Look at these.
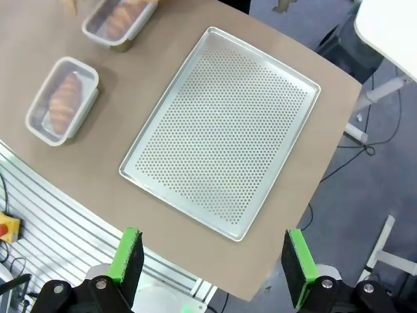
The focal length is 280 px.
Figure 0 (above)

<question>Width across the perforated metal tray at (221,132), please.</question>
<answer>I'd put it at 30.9 centimeters.</answer>
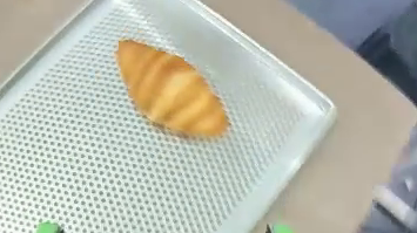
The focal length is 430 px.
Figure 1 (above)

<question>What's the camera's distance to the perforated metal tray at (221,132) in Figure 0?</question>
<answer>Its depth is about 61.0 centimeters.</answer>
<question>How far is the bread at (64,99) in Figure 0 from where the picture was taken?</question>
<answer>Around 57.4 centimeters.</answer>
